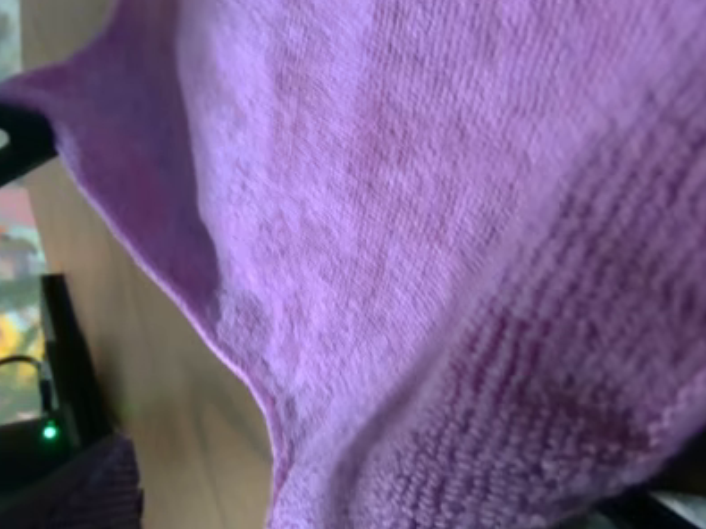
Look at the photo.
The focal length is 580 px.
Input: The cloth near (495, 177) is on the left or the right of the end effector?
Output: right
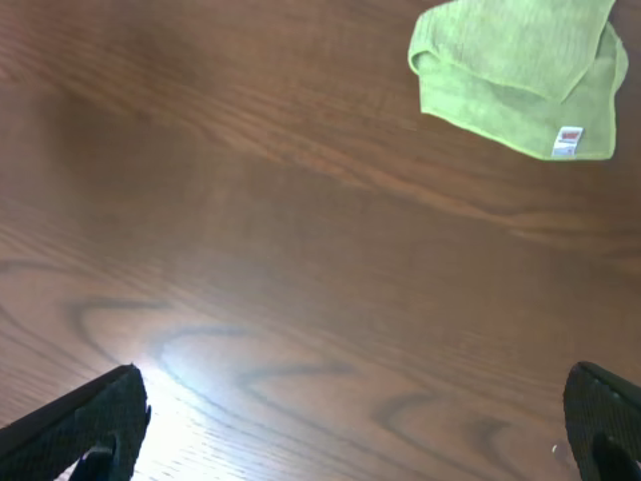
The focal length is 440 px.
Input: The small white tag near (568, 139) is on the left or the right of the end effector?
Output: right
